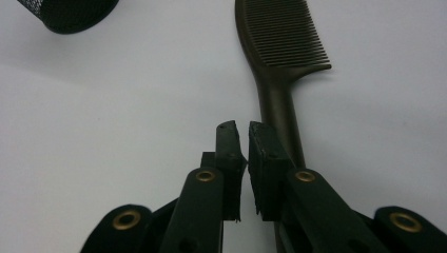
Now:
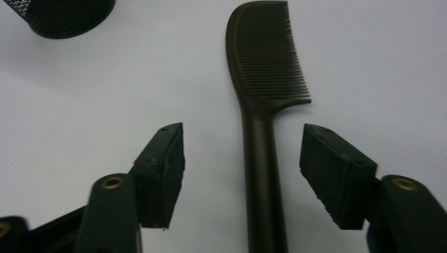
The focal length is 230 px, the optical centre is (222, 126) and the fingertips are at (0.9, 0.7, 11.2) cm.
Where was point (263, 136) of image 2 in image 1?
[281, 105]
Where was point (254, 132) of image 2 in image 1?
[271, 102]
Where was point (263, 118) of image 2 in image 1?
[280, 87]
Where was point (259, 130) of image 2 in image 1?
[277, 99]
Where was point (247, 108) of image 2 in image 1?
[262, 78]
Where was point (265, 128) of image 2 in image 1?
[282, 96]
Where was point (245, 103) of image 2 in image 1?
[260, 75]
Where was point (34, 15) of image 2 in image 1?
[46, 11]
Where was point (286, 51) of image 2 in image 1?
[300, 17]
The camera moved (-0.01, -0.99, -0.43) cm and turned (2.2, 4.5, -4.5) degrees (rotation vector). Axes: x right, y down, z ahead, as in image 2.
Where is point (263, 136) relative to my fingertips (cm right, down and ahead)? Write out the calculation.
Match in image 1: (281, 105)
Lens distortion: small
Corrected for the turn = (281, 105) rotated by (-2.2, -4.5, 4.5) degrees = (263, 118)
Shift in y = 118 - 136 = -18 px
Pixels from centre = 118 - 126 = -8 px
Depth = (focal length * move down - pixels from centre * move ahead) / shift = (230 * (-0.99) - (-8) * (-0.43)) / (-18) = (-227.7 - 3.44) / (-18) = -231.14 / (-18) = 12.8 cm
Right of the camera = (x - centre x) * depth / focal length = (263 - 222) * 12.8 / 230 = 2.3 cm
Down from the camera = (y - centre y) * depth / focal length = (136 - 126) * 12.8 / 230 = 0.6 cm
From the fingertips = (right, down, depth) - fingertips = (2.3, 0.6, 12.8) - (0.9, 0.7, 11.2) = (1.4, -0.1, 1.6) cm
Is that point where the fingertips would close? no
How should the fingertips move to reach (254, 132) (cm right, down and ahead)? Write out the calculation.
Match in image 1: (271, 102)
Lens distortion: small
Corrected for the turn = (271, 102) rotated by (-2.2, -4.5, 4.5) degrees = (254, 114)
Shift in y = 114 - 132 = -18 px
Pixels from centre = 114 - 126 = -12 px
Depth = (focal length * move down - pixels from centre * move ahead) / shift = (230 * (-0.99) - (-12) * (-0.43)) / (-18) = (-227.7 - 5.16) / (-18) = -232.86 / (-18) = 12.9 cm
Right of the camera = (x - centre x) * depth / focal length = (254 - 222) * 12.9 / 230 = 1.8 cm
Down from the camera = (y - centre y) * depth / focal length = (132 - 126) * 12.9 / 230 = 0.3 cm
From the fingertips = (right, down, depth) - fingertips = (1.8, 0.3, 12.9) - (0.9, 0.7, 11.2) = (0.9, -0.4, 1.7) cm
Is that point where the fingertips would close? no
